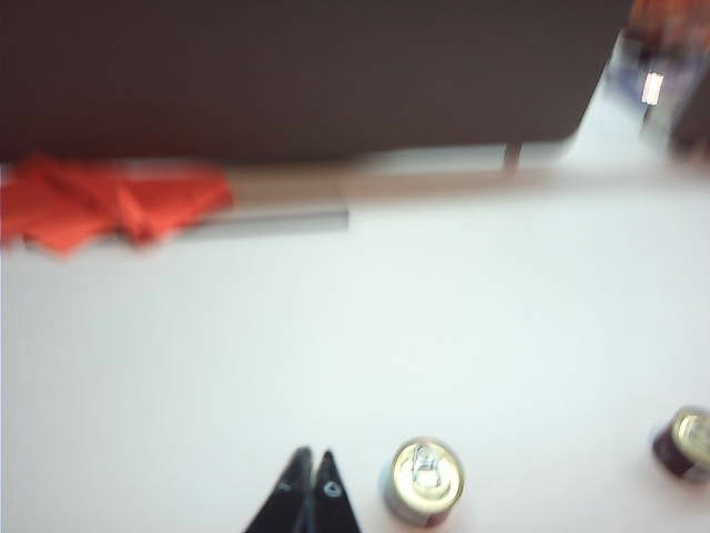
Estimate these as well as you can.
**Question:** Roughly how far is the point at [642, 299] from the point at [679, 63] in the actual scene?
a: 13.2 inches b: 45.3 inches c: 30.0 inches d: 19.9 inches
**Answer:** c

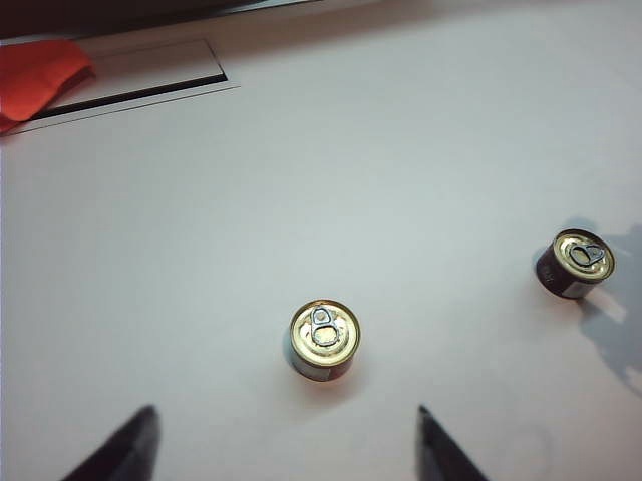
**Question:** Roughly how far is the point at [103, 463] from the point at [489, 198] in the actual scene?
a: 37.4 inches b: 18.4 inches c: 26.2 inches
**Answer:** b

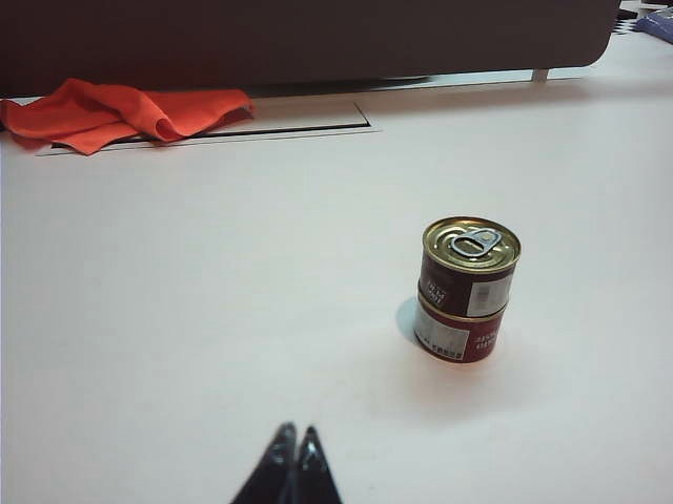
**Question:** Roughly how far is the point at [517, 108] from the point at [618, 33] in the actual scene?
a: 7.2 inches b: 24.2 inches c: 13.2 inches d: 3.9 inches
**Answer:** b

